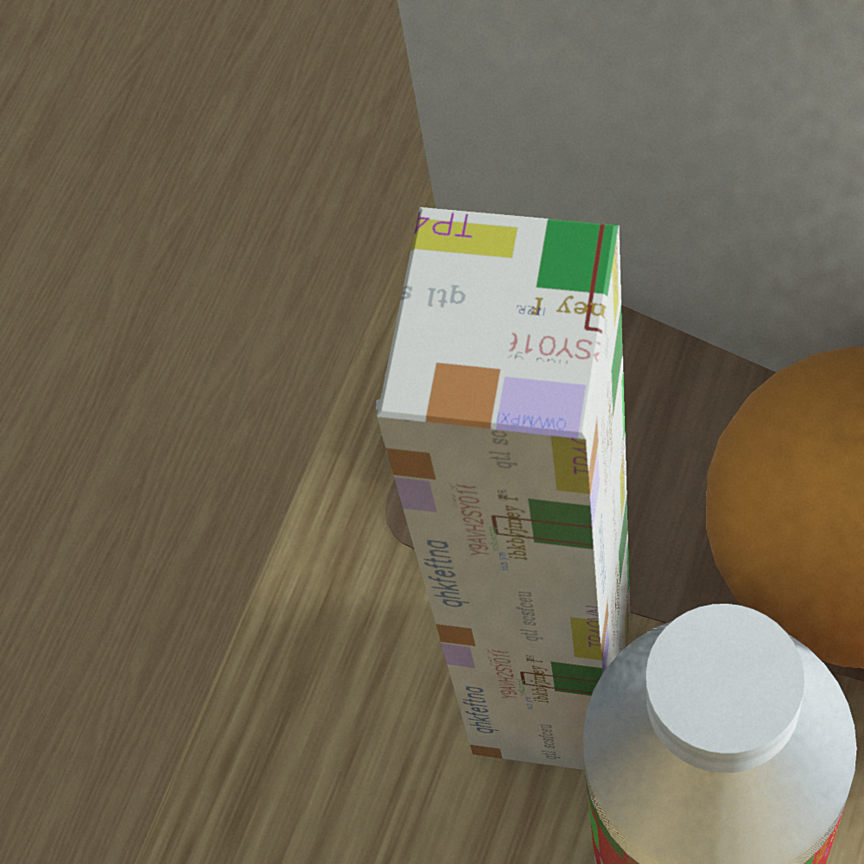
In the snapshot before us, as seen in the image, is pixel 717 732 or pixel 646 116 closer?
pixel 717 732

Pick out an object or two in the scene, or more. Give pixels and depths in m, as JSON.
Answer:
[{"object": "box", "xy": [515, 466], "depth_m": 0.338}]

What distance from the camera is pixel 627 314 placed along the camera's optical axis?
557 millimetres

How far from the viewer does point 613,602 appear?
1.442ft

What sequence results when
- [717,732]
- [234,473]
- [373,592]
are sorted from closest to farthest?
1. [717,732]
2. [373,592]
3. [234,473]

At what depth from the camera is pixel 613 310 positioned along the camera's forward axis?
349mm

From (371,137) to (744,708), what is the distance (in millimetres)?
1073

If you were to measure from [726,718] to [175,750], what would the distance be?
0.88m

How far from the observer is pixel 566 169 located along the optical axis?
51.1cm

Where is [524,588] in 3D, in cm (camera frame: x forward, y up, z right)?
(39.0, -3.2, 1.9)

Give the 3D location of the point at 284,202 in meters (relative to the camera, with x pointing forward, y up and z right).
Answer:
(1.382, 0.165, -0.106)

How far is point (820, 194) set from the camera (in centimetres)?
45.8

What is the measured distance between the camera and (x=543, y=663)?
429mm

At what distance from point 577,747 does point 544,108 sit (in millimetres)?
162

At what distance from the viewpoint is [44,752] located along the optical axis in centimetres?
121.5

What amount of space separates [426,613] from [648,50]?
16.6 cm

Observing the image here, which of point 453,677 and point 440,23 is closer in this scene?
point 453,677

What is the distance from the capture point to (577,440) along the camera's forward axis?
0.32m
